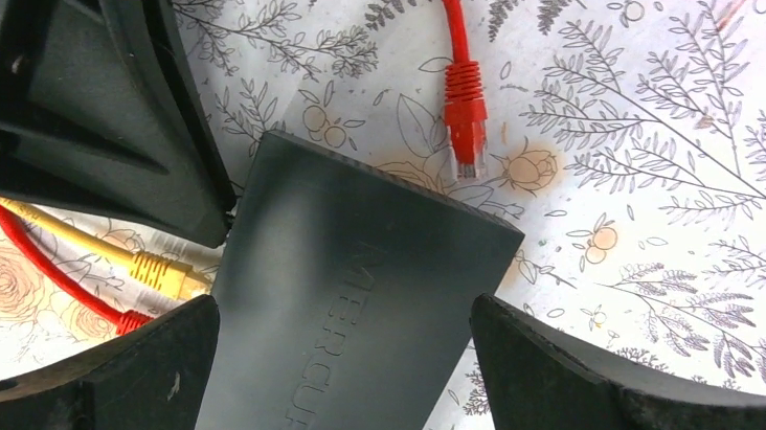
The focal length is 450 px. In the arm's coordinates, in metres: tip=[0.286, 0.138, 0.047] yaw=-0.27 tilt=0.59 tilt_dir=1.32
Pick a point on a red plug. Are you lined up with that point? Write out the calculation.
Red plug: pixel (464, 92)
Spot straight below the gripper: (345, 284)
Error right in the picture ≈ 0.044 m
Error up in the picture ≈ 0.067 m
Picture right, in the arm's axes = (cos(yaw), sin(yaw)) = (cos(-0.27), sin(-0.27)) = (0.964, -0.267)
Picture up, in the arm's axes = (-sin(yaw), cos(yaw)) = (0.267, 0.964)
Move = error right × picture right + error up × picture up = 0.044 × (0.964, -0.267) + 0.067 × (0.267, 0.964) = (0.060, 0.053) m
Target = tip + move = (0.286, 0.138) + (0.060, 0.053) = (0.346, 0.191) m
Distance to move = √(0.060² + 0.053²) = 0.080 m
Lined up (within 0.02 m)? 0.080 ≥ 0.02, so no
